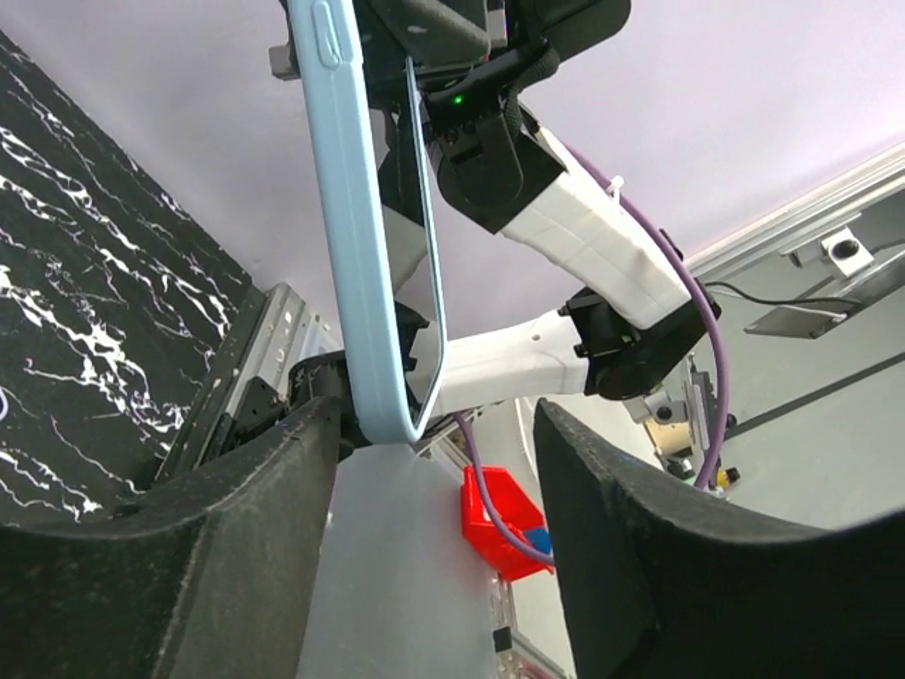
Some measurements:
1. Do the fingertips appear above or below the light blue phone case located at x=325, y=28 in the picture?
Below.
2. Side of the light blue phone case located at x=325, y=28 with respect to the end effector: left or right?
Left.
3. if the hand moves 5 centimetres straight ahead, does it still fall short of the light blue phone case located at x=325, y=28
No.
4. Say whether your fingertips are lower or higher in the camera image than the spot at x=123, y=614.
Higher.
